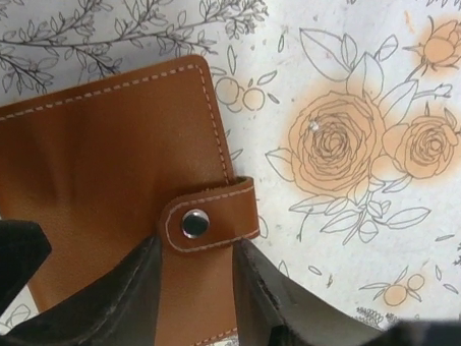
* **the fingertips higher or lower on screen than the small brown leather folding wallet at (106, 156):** lower
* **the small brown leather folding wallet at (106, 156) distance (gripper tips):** 4.3 cm
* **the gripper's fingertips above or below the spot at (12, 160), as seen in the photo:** below
